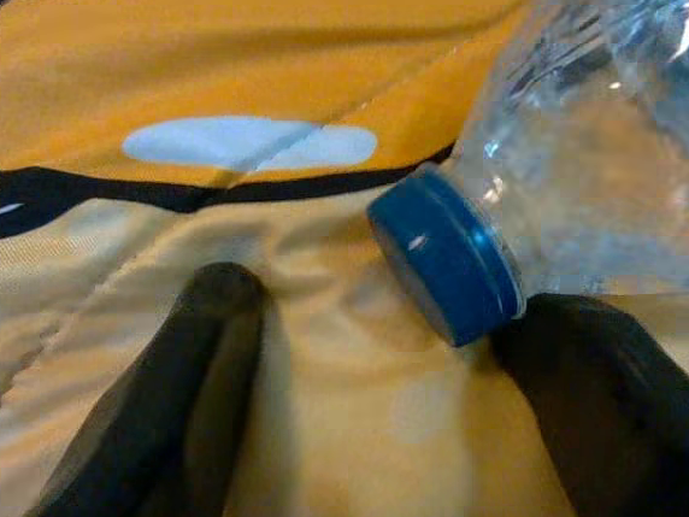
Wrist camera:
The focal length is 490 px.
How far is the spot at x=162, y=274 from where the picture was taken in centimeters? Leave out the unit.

9.5

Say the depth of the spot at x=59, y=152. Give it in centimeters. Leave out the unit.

9.9

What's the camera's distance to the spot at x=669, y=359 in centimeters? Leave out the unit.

6.9

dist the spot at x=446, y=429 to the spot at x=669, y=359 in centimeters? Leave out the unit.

3.8

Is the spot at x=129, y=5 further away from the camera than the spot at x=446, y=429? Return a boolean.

True

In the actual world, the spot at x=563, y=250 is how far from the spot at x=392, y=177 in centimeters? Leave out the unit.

3.5

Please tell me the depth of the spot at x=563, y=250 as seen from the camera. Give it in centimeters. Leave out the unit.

8.3

